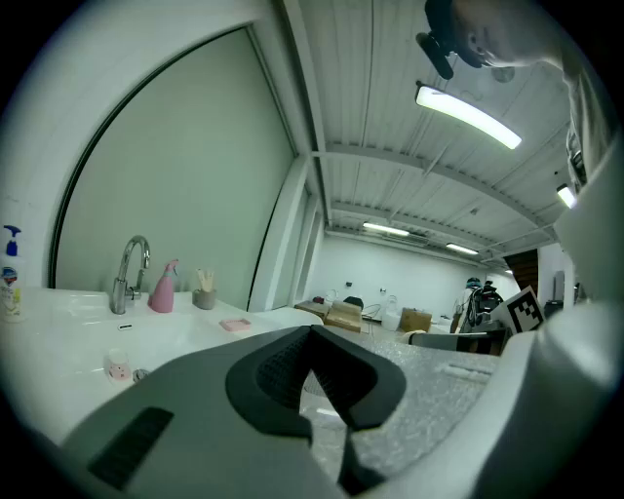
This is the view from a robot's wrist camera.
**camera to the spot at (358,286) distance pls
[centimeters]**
447.5 centimeters.

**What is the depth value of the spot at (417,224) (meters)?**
3.277 meters.

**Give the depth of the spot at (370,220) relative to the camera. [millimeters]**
3959 millimeters.

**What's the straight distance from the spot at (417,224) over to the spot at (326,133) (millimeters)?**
3083 millimeters.

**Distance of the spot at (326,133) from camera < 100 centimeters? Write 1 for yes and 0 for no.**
0

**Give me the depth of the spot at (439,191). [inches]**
87.2 inches.

